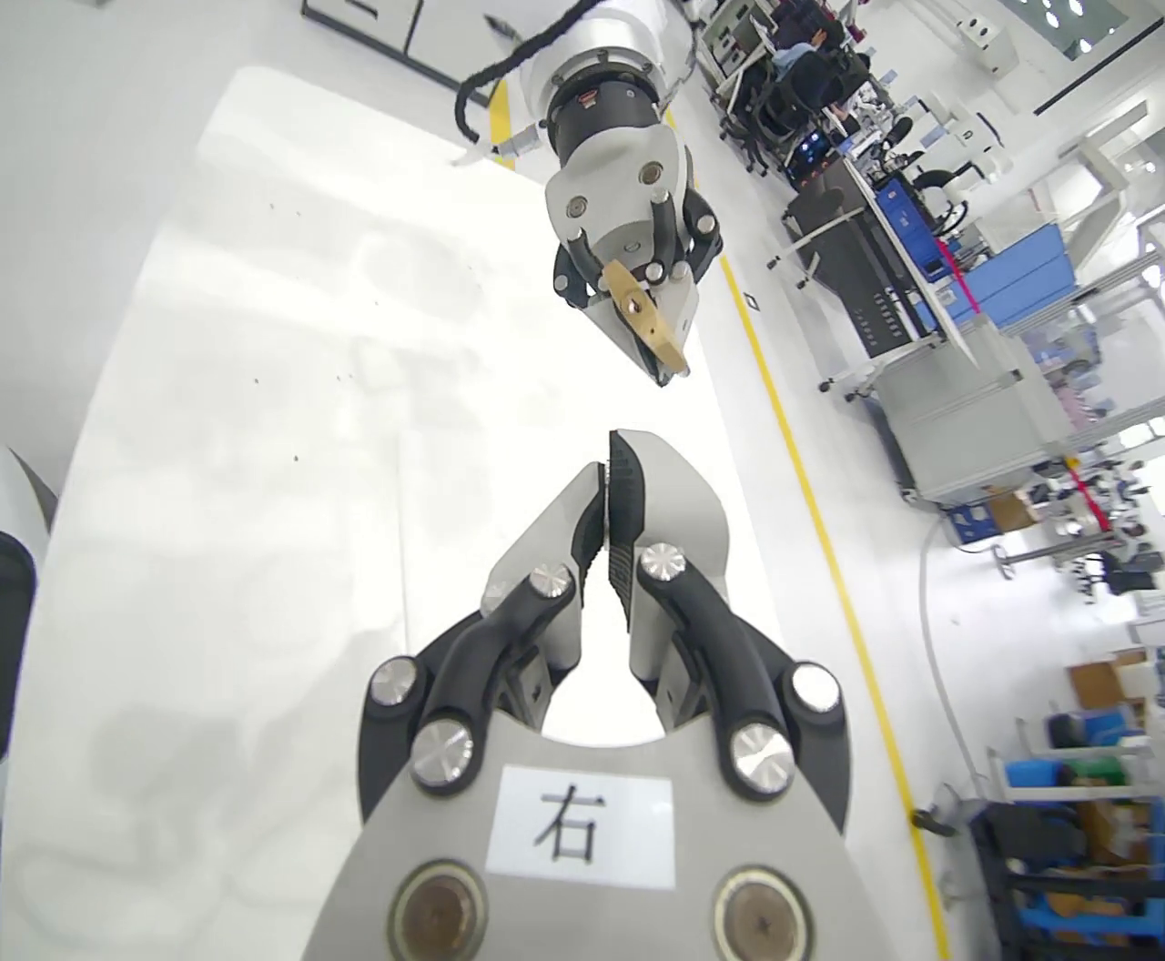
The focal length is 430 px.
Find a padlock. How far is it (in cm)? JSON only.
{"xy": [649, 321], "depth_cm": 17.6}
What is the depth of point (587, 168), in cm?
20.4
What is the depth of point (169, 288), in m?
0.298
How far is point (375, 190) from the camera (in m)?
0.438
